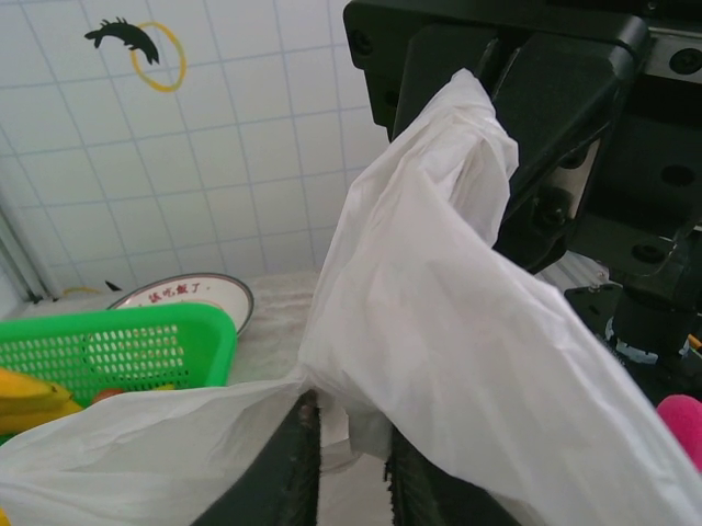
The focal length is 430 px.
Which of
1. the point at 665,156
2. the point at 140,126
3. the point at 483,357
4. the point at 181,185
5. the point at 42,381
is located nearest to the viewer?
the point at 483,357

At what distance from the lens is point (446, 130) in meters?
0.074

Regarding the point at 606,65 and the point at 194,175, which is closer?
the point at 606,65

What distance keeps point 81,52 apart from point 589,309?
68.4 cm

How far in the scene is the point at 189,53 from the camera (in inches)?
21.33

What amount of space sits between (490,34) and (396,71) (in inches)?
1.32

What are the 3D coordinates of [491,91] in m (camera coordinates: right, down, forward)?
(0.030, -0.037, 0.091)

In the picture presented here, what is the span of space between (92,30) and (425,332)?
0.631 m

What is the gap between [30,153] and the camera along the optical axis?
58.5cm

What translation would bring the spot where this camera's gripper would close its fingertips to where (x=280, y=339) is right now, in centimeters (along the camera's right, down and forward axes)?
(-8.2, 5.3, 40.4)

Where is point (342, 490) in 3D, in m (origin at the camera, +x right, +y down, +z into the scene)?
(-0.005, 0.177, 0.335)

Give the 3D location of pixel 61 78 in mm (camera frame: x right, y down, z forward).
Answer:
(-367, -239, 543)

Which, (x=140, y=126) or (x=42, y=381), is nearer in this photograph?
(x=42, y=381)

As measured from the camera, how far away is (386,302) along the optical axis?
0.235ft

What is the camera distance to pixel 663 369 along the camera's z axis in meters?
0.398

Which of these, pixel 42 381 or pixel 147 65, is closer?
pixel 42 381

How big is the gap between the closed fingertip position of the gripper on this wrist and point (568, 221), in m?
0.072

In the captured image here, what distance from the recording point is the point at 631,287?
387mm

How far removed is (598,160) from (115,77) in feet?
2.019

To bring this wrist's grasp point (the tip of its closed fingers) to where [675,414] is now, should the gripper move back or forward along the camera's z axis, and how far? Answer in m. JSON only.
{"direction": "forward", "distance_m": 0.183}

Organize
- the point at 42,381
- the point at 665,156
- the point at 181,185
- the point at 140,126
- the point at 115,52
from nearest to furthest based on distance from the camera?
the point at 665,156 < the point at 42,381 < the point at 115,52 < the point at 140,126 < the point at 181,185

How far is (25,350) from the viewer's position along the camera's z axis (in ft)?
1.320

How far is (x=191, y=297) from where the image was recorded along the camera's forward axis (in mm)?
579

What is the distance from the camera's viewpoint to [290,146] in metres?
0.614

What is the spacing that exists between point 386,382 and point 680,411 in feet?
0.993

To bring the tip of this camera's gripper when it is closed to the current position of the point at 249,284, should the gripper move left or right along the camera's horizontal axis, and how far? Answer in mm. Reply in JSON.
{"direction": "left", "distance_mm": 143}

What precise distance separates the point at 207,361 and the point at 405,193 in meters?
0.368
